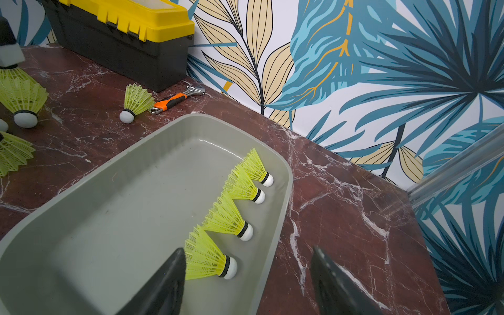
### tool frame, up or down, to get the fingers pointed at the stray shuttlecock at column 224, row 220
Down

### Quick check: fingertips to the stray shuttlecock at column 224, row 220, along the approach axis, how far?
13.5 centimeters

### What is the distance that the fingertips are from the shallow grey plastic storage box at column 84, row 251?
26.0 centimeters

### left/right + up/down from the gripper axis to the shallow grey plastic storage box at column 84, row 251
21.3 centimeters to the left and 11.9 centimeters down

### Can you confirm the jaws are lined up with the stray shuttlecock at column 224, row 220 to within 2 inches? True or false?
False

